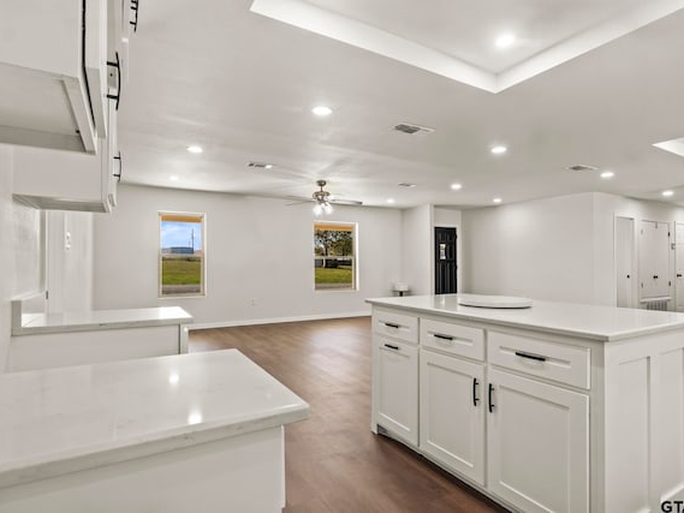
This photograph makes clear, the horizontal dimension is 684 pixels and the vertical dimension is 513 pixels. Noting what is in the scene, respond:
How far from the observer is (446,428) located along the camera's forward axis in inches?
86.5

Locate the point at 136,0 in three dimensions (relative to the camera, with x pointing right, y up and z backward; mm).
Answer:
(-519, 647, -1029)

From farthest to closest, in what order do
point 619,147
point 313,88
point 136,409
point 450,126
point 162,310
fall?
1. point 619,147
2. point 450,126
3. point 313,88
4. point 162,310
5. point 136,409

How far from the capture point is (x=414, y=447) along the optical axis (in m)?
2.45

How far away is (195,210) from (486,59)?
582 cm

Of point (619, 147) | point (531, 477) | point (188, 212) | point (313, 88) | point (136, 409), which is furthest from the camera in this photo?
point (188, 212)

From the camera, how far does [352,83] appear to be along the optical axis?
9.40ft

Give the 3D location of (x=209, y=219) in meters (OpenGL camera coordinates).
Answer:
(-2.41, 0.68, -7.44)

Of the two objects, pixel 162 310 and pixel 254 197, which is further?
pixel 254 197

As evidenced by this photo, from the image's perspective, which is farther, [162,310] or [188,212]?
[188,212]

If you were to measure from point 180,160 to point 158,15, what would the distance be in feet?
10.5

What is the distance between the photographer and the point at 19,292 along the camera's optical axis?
1913 millimetres

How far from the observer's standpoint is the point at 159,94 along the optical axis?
3.08 meters

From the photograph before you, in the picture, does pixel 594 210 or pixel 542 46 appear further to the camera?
pixel 594 210

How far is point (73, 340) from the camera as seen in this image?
1882mm

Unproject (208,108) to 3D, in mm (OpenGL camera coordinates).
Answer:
(-1107, 1226, -3382)

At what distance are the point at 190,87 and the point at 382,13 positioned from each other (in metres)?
1.48

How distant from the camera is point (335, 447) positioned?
2.64 m

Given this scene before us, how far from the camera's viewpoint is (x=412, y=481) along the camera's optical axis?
2205 millimetres

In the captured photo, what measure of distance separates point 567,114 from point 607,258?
17.3 ft

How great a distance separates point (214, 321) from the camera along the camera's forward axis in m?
7.44

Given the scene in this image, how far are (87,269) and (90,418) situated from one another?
533 cm

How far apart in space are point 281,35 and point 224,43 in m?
0.35
